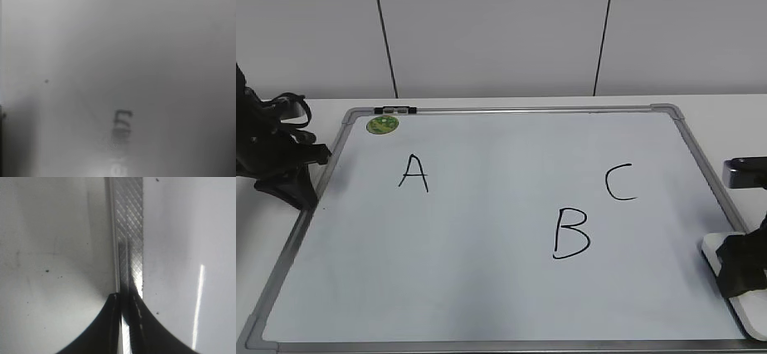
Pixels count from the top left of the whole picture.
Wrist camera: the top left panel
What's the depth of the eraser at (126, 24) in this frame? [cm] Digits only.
9.6
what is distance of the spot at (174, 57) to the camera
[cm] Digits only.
9.7
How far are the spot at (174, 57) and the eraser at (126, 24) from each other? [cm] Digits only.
1.4
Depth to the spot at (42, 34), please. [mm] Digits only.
98
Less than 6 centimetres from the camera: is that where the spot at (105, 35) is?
No
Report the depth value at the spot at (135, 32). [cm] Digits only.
9.7
